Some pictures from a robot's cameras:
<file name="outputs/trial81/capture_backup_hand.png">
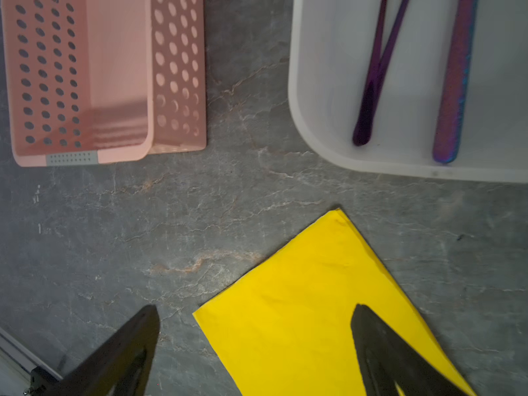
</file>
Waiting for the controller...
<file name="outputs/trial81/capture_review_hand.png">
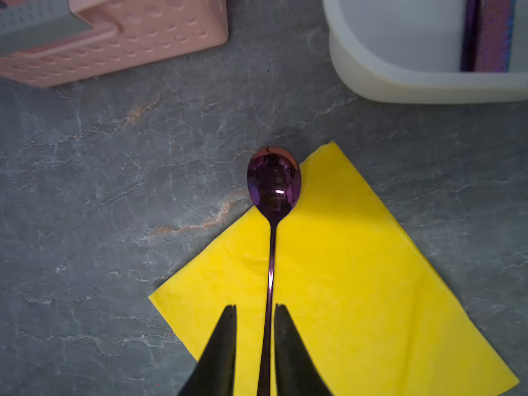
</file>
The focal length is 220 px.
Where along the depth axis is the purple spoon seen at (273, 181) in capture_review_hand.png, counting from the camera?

About 0.153 m from the camera.

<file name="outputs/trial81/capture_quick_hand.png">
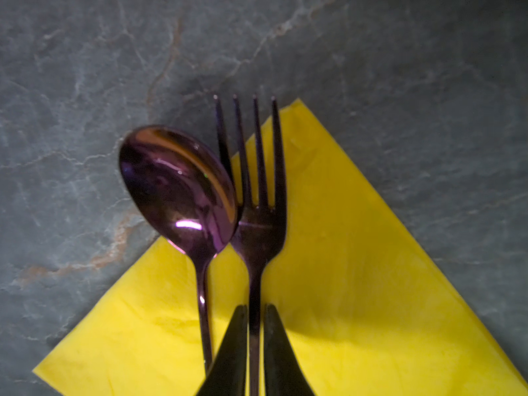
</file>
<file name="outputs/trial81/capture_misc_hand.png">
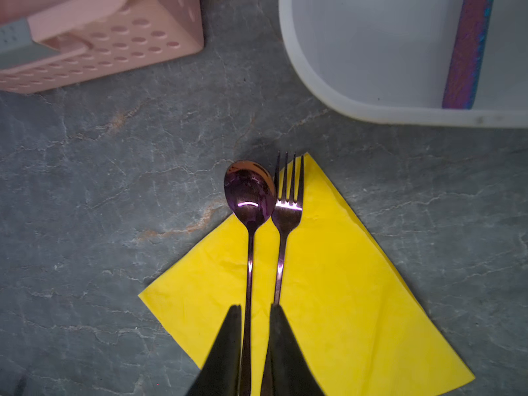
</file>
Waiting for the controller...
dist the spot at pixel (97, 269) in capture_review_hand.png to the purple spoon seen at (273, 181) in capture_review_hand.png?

approx 0.198 m

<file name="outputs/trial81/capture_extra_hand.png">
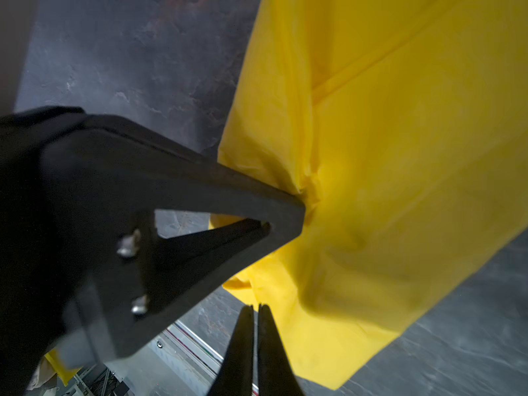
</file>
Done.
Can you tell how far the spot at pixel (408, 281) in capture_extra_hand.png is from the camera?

Somewhere near 0.081 m.

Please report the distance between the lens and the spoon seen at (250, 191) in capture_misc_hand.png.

0.157 m from the camera.

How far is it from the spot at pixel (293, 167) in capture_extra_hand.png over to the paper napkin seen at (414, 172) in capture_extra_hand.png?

Roughly 0.038 m in a straight line.

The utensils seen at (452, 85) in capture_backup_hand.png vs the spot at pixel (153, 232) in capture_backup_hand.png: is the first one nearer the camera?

yes

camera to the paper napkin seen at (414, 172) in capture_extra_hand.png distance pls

Looks like 0.072 m.

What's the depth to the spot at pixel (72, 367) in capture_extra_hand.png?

That's 0.068 m.

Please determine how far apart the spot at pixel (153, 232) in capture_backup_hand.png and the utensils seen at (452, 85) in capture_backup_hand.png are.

roughly 0.316 m

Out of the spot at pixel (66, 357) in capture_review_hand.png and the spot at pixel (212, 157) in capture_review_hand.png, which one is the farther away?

The spot at pixel (66, 357) in capture_review_hand.png is more distant.

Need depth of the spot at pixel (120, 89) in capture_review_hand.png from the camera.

I'd estimate 0.191 m.

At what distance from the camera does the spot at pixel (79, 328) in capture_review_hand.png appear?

The depth is 0.225 m.

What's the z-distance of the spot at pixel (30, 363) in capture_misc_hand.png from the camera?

Close to 0.275 m.

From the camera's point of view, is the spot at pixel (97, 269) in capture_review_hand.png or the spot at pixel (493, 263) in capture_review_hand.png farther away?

The spot at pixel (97, 269) in capture_review_hand.png is deeper.

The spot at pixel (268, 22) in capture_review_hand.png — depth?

Its depth is about 0.164 m.

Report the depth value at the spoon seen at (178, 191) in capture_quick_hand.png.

It's 0.067 m away.

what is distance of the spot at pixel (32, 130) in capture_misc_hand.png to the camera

Looks like 0.212 m.

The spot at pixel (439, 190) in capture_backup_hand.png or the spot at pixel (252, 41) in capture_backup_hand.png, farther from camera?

Farther: the spot at pixel (252, 41) in capture_backup_hand.png

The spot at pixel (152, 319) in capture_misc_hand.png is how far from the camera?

About 0.224 m.

